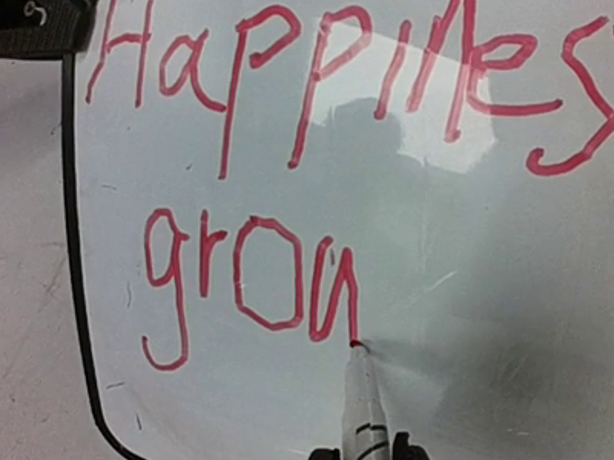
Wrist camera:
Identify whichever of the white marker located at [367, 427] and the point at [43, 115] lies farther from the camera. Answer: The point at [43, 115]
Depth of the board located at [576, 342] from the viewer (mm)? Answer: ~120mm
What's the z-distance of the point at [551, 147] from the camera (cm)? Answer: ~11.1cm
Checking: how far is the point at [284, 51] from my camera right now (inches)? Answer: ~5.1in
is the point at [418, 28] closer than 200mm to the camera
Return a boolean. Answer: True
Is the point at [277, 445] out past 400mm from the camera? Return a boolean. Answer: False
